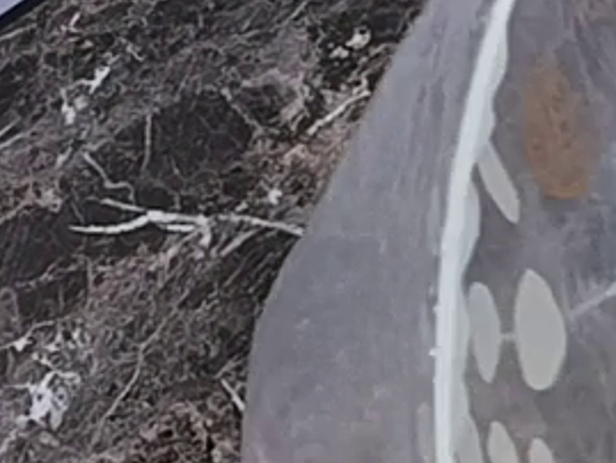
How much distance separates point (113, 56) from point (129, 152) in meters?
0.073

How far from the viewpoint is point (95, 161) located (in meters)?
0.437

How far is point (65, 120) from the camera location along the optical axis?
0.452m

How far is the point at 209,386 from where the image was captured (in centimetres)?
37.4

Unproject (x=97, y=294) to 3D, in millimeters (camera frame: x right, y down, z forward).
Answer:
(-111, 33, 402)

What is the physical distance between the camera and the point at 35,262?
0.416 meters

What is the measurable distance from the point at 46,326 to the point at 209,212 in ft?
0.348

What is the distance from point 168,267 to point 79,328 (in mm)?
57

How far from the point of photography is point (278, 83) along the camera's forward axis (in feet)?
1.448

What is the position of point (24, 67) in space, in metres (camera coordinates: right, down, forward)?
(-0.184, -0.101, 0.476)

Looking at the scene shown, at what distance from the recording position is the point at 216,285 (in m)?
0.395

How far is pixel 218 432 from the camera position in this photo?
0.364m

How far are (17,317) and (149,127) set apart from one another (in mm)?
129

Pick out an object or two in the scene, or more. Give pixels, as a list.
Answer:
- white zipper (456, 432)

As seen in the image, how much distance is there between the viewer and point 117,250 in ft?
1.349
